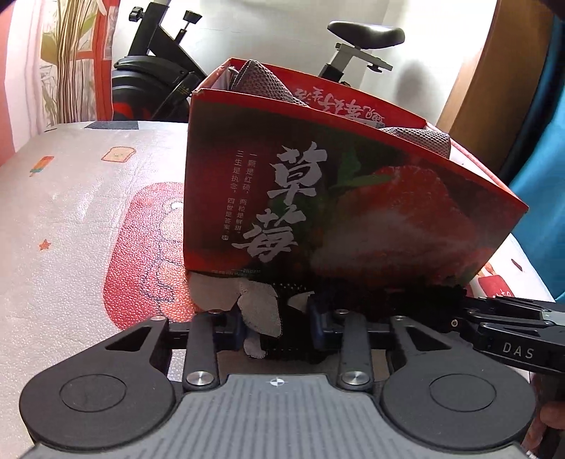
[request] ok so the spot at <92, 50> and the spot at <294, 202>, which one is further away from the camera in this shot
Tell me briefly.
[reply] Probably the spot at <92, 50>.
[request] Between the spot at <357, 151> and the spot at <359, 364>, which is at greater depth? Tell me briefly.
[reply] Probably the spot at <357, 151>.
[request] Which is closer: the spot at <90, 276>, the spot at <403, 71>? Answer in a sentence.
[reply] The spot at <90, 276> is closer.
